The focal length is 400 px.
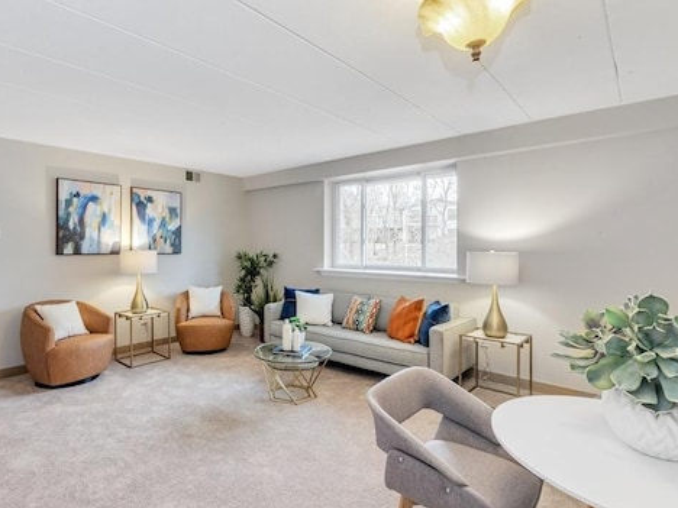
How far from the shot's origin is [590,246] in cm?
364

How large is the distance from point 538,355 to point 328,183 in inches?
123

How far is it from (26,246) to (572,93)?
16.9ft

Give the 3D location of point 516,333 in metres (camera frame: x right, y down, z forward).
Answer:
(1.64, 0.74, 3.95)

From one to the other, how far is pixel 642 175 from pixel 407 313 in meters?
2.23

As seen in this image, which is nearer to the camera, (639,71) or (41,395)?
(639,71)

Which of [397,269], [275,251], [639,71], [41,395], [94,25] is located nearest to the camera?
[94,25]

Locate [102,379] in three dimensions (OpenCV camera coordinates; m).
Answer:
(-2.41, 1.28, 3.84)

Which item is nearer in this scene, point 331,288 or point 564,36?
point 564,36

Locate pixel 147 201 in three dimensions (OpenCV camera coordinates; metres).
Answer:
(-2.50, -0.68, 4.90)

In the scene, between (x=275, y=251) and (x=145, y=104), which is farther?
(x=275, y=251)

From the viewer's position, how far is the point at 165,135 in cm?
369

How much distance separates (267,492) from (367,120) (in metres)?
2.88

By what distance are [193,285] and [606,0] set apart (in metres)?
5.19

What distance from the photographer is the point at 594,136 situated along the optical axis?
349cm

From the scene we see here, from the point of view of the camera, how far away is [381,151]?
4.66 metres

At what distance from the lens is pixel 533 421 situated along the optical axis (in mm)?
1520

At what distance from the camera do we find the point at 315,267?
552 centimetres

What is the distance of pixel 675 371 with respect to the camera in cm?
120

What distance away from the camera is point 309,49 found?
2151 millimetres

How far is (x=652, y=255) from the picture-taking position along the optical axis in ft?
11.2

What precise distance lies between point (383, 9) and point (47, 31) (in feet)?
5.42

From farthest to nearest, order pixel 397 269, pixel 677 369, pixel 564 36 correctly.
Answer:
pixel 397 269 → pixel 564 36 → pixel 677 369
